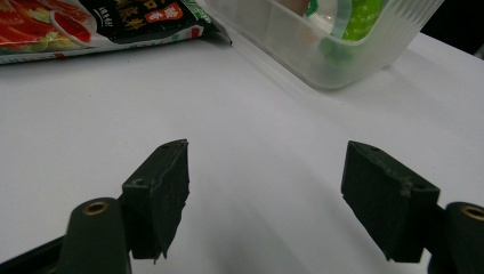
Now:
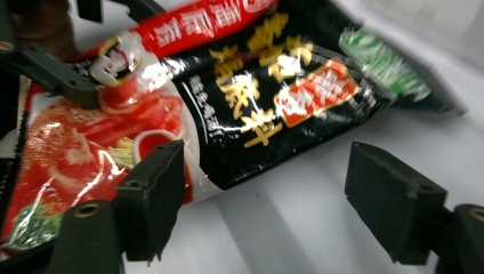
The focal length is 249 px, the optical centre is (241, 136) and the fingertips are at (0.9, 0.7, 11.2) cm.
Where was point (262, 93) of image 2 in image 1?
[139, 12]
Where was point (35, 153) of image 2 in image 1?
out of view
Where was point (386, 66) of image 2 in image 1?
[194, 7]
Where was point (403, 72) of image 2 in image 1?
[202, 12]
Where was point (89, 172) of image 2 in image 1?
[12, 17]
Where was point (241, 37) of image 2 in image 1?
out of view
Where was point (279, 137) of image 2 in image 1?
[144, 27]
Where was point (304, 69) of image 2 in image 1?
[161, 6]
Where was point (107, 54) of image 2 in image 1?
out of view
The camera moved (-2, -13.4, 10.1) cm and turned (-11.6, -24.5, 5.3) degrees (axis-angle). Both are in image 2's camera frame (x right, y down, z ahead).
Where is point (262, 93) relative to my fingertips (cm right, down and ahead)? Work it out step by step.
In image 1: (139, 12)
Lens distortion: small
Without the rotation = (139, 12) rotated by (11.6, 24.5, -5.3) degrees = (232, -38)
Shift in y = -38 − 93 = -131 px
Pixels from centre = -38 − 136 = -174 px
Depth = (focal length × move down − pixels from centre × move ahead) / shift = (249 × (-13.4) − (-174) × 10.1) / (-131) = (-3336.6 − (-1757.4)) / (-131) = -1579.2 / (-131) = 12.1 cm
Right of the camera = (x − centre x) × depth / focal length = (262 − 241) × 12.1 / 249 = 1.0 cm
Down from the camera = (y − centre y) × depth / focal length = (93 − 136) × 12.1 / 249 = -2.1 cm
From the fingertips = (right, down, depth) − fingertips = (1.0, -2.1, 12.1) − (0.9, 0.7, 11.2) = (0.1, -2.8, 0.9) cm
Between the fingers? no
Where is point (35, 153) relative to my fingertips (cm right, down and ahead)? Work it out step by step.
In image 1: out of view, so can't triangulate
Depth by eye ≈ 12.6 cm
Right of the camera = (x − centre x) × depth / focal length = (35 − 241) × 12.6 / 249 = -10.4 cm
Down from the camera = (y − centre y) × depth / focal length = (153 − 136) × 12.6 / 249 = 0.9 cm
From the fingertips = (right, down, depth) − fingertips = (-10.4, 0.9, 12.6) − (0.9, 0.7, 11.2) = (-11.3, 0.2, 1.4) cm
Between the fingers? no
